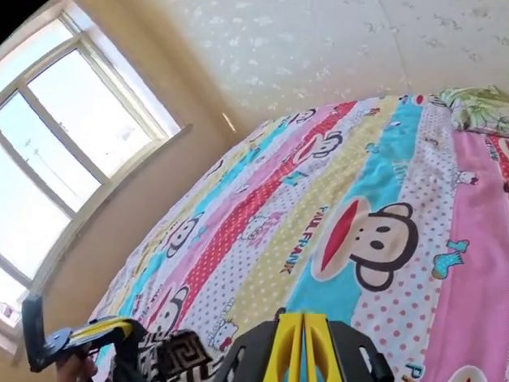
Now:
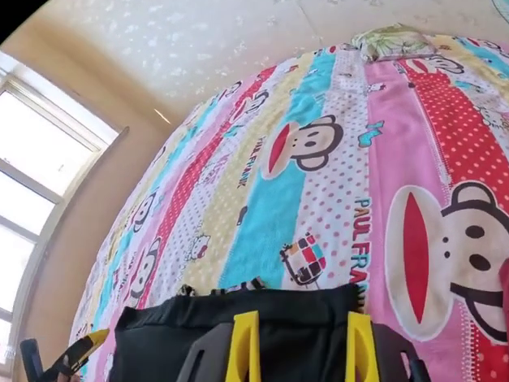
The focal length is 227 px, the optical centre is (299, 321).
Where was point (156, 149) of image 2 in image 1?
[213, 160]
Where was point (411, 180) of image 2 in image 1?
[476, 356]
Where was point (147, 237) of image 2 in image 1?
[176, 275]
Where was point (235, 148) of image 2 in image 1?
[292, 207]
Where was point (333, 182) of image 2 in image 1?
[390, 321]
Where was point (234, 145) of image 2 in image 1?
[291, 202]
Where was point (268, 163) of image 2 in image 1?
[323, 254]
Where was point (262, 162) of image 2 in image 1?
[316, 248]
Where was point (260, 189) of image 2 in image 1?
[305, 289]
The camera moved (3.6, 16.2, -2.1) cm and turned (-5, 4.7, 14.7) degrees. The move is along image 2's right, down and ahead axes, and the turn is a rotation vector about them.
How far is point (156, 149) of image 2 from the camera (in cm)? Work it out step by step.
Same point in image 1: (213, 160)
Lens distortion: too large to triangulate
Estimated depth ≈ 113.7 cm
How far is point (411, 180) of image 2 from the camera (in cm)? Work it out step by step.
Same point in image 1: (476, 356)
Lens distortion: too large to triangulate
Estimated depth ≈ 24.8 cm
